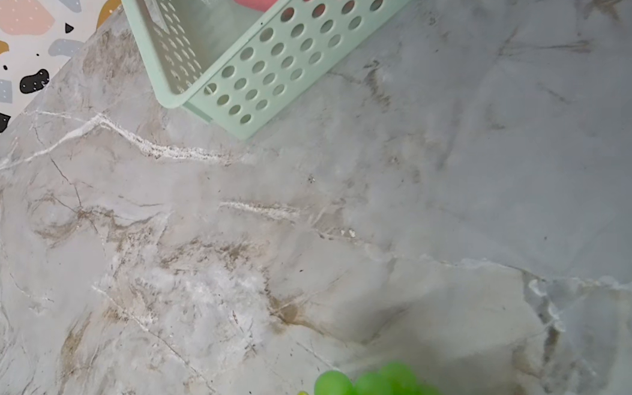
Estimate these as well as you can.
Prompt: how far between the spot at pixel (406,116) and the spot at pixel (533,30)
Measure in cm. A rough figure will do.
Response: 7 cm.

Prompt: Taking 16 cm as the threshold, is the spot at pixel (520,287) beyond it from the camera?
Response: Yes.

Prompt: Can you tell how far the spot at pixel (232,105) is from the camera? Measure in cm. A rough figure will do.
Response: 27 cm.

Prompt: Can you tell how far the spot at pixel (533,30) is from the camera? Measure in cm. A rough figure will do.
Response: 26 cm.

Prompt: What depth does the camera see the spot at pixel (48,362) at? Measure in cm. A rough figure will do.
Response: 34 cm.

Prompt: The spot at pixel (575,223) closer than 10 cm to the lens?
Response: No.

